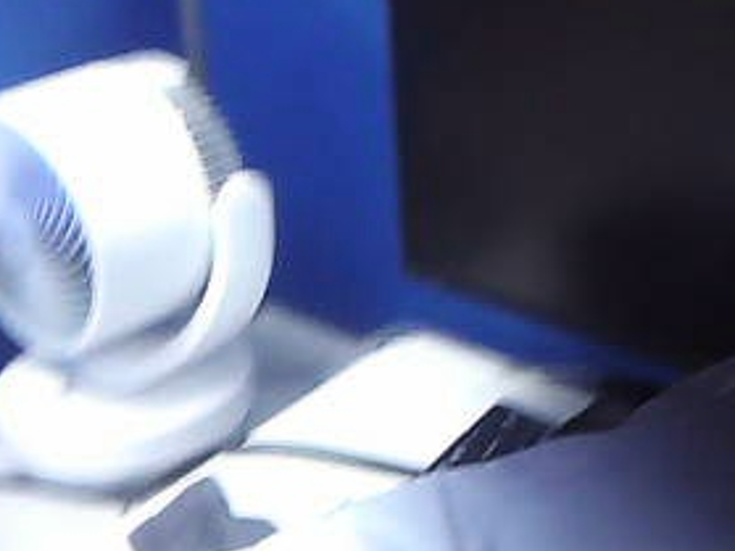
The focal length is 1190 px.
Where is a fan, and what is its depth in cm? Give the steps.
Position in the image: (109, 222)
Opposite edges: (82, 67), (163, 470)
Apparent size = √((163 - 82)² + (470 - 67)²) = 411 px
Real size ≈ 31.3 cm
Depth = focal length × real size / apparent size = 1190 × 31.3 / 411 = 90.6 cm
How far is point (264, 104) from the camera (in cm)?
112.1
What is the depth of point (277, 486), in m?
0.85
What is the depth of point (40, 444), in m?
0.91
